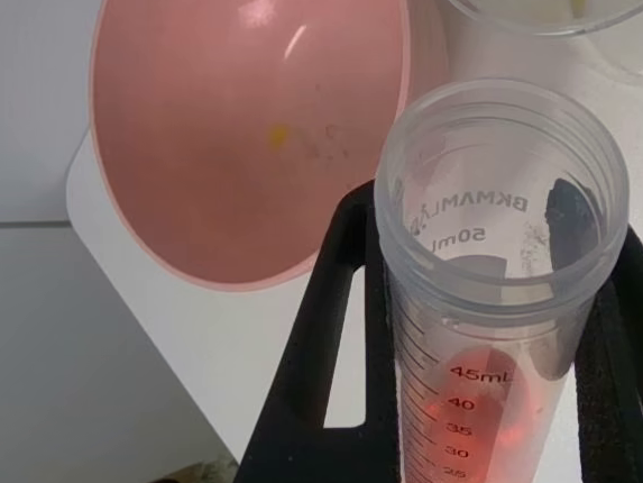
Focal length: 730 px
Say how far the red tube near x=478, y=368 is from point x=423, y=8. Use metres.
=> 0.152 m
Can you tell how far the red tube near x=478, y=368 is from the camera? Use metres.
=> 0.101 m
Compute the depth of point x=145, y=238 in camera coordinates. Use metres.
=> 0.284 m
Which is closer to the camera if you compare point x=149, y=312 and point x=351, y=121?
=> point x=351, y=121
